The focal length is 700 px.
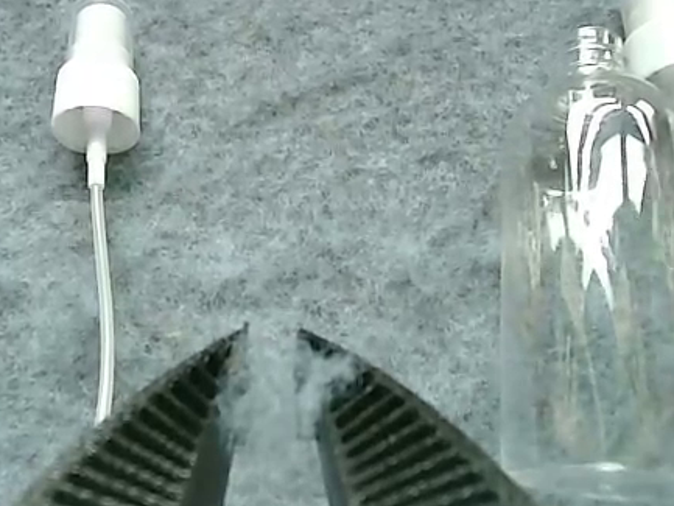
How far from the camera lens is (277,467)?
0.163 meters

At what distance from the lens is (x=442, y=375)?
173 mm

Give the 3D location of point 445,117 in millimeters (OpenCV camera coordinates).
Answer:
(31, -39, 203)

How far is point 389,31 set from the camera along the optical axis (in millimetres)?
216

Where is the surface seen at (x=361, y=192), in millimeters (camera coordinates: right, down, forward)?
(7, -17, 193)

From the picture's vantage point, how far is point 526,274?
18.3cm

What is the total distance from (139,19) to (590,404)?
0.170 meters

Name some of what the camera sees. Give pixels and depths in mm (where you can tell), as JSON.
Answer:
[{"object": "counter", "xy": [337, 151], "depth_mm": 198}, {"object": "clear bottle", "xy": [610, 291]}]

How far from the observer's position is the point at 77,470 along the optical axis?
0.306 ft

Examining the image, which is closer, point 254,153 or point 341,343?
point 341,343

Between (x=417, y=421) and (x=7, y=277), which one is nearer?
(x=417, y=421)

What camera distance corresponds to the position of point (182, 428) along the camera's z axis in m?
0.105

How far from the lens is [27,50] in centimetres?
21.3

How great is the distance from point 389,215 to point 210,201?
0.049m

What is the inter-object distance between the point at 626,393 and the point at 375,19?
12.8 centimetres

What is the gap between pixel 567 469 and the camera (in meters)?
0.161

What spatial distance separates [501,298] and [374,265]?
0.108ft

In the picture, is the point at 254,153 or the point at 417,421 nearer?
the point at 417,421
